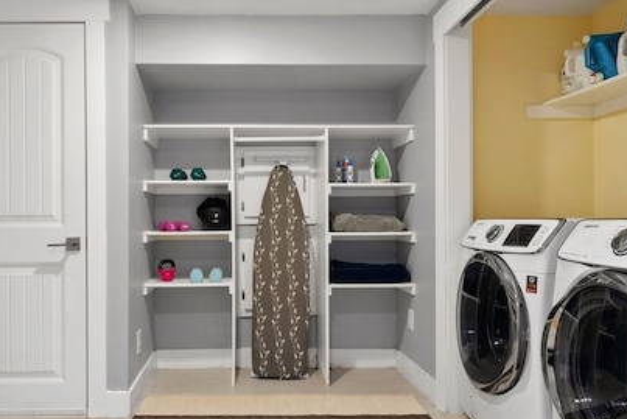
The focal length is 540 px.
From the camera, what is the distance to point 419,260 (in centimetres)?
327

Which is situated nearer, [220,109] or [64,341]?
[64,341]

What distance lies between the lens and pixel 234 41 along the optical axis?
9.89ft

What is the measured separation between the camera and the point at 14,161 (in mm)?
2649

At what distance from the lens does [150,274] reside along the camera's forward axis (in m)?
3.43

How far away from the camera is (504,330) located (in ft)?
7.66

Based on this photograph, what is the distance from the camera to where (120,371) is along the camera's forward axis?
2720 millimetres

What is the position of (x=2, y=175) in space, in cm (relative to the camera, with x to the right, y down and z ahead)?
(-162, -18, 264)

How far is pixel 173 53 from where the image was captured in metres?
2.97

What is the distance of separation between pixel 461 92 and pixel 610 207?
111cm

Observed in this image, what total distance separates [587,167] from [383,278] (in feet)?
4.31

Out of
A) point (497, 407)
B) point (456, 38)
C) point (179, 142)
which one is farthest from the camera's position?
point (179, 142)

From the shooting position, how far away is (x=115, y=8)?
2.76 metres

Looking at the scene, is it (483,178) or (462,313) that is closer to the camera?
(462,313)

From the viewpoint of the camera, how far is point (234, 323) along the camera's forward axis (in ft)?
10.5

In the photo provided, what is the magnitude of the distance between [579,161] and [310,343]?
6.47 ft

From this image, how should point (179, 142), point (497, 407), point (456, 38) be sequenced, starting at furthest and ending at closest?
point (179, 142) → point (456, 38) → point (497, 407)

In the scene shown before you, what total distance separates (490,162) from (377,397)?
1.49m

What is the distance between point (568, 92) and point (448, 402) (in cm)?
177

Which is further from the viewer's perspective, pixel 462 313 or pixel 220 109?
pixel 220 109

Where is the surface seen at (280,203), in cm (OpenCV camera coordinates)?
(-21, -4, 335)

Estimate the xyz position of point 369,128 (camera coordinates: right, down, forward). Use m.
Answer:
(0.33, -0.49, 3.36)

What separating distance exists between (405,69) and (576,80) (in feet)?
2.91
